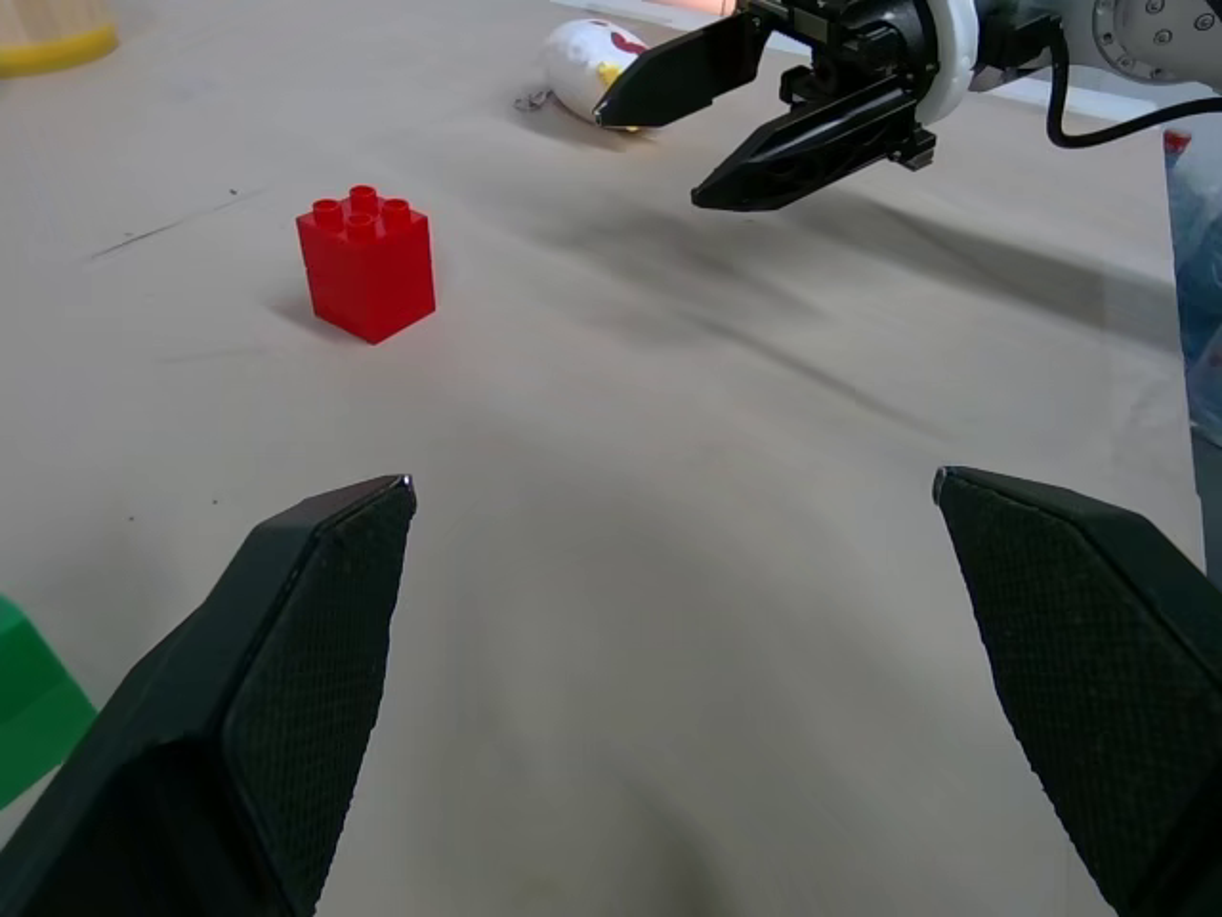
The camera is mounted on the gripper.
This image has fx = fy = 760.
Q: If the gripper were lined up over the red cube at (367, 256) but meant to reach the green cube at (48, 715), which way should it shift in the image, right or left?
A: left
Q: To set a cup down as far from the red cube at (367, 256) as possible, which side of the image should it go on, right or left?
A: right
Q: Assuming identical actual sizes, which would cover more pixels: the red cube at (367, 256) or the green cube at (48, 715)?
A: the green cube
Q: Reading the picture downward from its upper edge, which comes last, the red cube at (367, 256) or the green cube at (48, 715)?
A: the green cube
